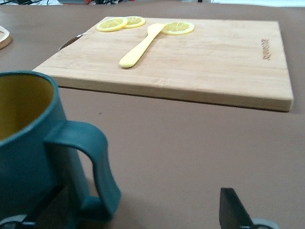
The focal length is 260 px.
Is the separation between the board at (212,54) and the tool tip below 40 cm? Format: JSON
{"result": true}
